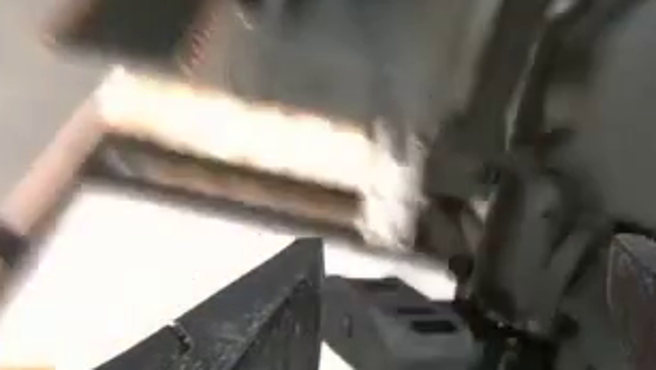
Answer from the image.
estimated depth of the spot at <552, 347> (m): 0.25
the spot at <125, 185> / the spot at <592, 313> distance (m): 0.61
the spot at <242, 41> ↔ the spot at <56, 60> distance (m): 0.65
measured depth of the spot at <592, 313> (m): 0.24
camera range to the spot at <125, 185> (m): 0.76
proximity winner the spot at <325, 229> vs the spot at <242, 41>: spot at <325, 229>
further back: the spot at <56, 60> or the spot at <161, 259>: spot at <56, 60>
